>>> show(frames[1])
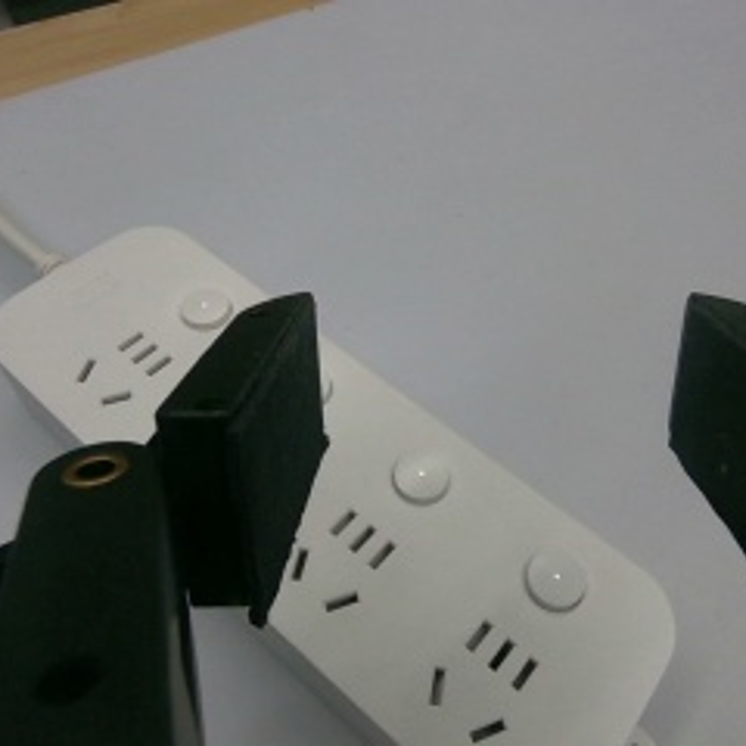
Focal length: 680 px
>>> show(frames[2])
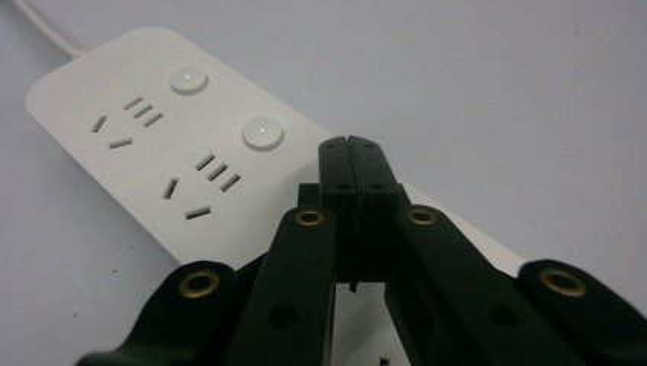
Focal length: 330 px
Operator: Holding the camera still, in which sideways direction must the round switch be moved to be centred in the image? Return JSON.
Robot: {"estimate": "right"}
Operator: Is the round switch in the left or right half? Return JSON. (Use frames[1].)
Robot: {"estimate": "right"}
